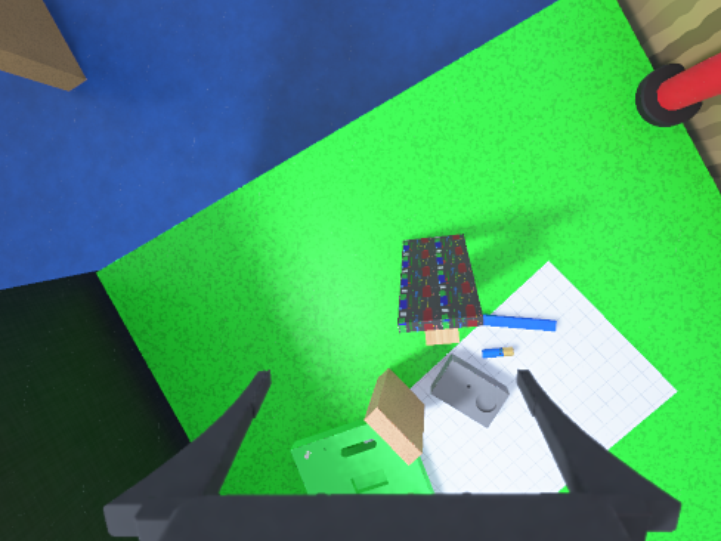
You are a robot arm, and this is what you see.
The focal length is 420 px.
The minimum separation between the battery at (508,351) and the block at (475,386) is 2 cm.
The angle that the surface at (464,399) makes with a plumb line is 90°.
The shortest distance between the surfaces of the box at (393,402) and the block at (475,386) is 3 cm.
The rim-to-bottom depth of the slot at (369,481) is 1 cm.
